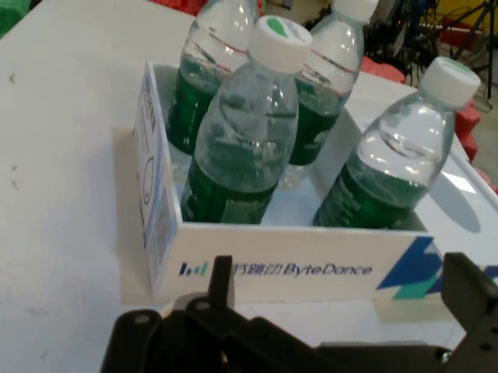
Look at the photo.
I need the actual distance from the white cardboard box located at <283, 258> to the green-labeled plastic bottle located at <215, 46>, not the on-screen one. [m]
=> 0.161 m
